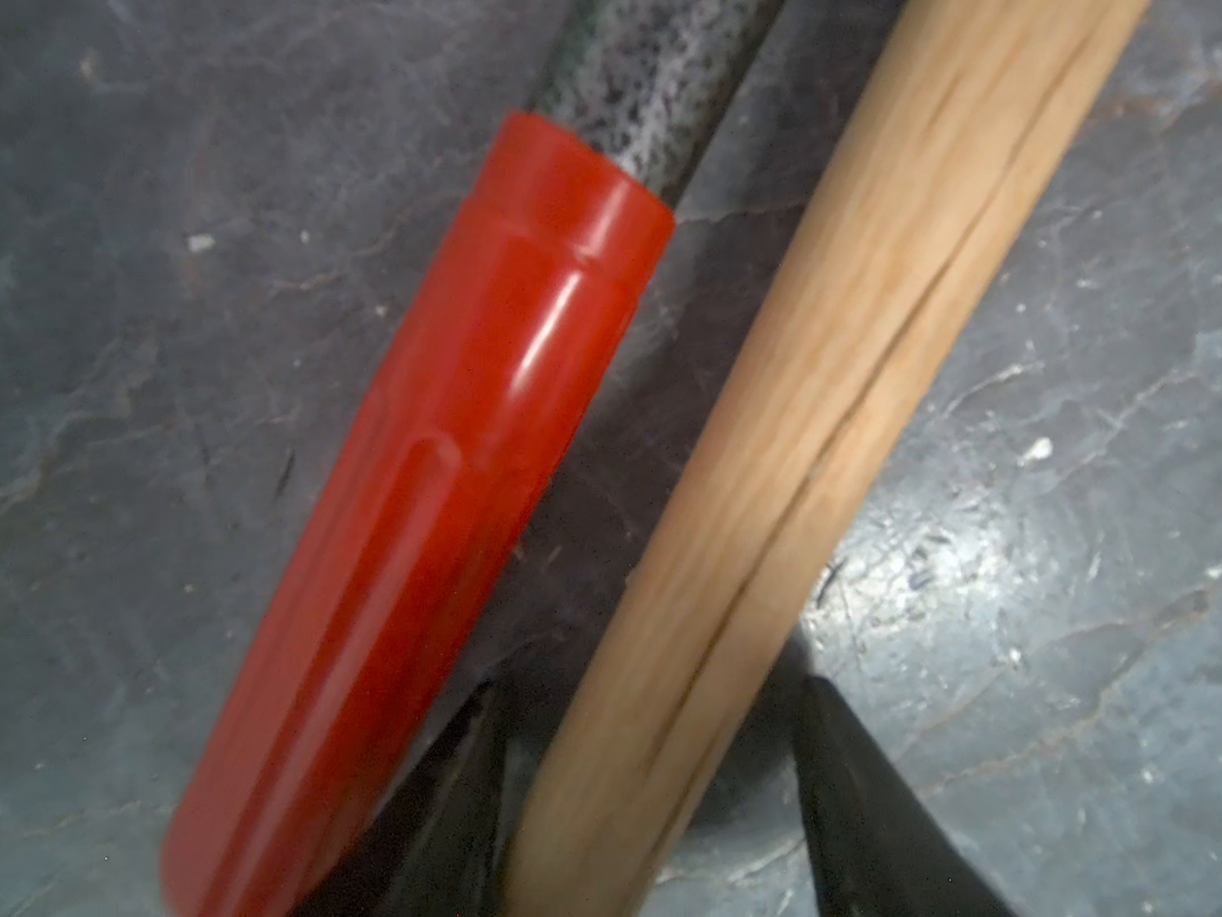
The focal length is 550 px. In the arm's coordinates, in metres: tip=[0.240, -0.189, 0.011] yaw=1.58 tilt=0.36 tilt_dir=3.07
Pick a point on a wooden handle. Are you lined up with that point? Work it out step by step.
Wooden handle: at (1022, 11)
Spot straight below the gripper: (649, 723)
Offset right in the image ≈ 0.041 m
Offset up in the image ≈ 0.095 m
Image right, in the arm's axes = (cos(yaw), sin(yaw)) = (cos(1.58), sin(1.58)) = (-0.009, 1.000)
Image up, in the arm's axes = (-sin(yaw), cos(yaw)) = (-1.000, -0.009)
Move = offset right × image right + offset up × image up = 0.041 × (-0.009, 1.000) + 0.095 × (-1.000, -0.009) = (-0.095, 0.040) m
New position = tip + move = (0.240, -0.189) + (-0.095, 0.040) = (0.145, -0.149) m
Length of the move = √((-0.095)² + 0.040²) = 0.103 m
Lined up (within 0.02 m)? 0.103 ≥ 0.02, so no
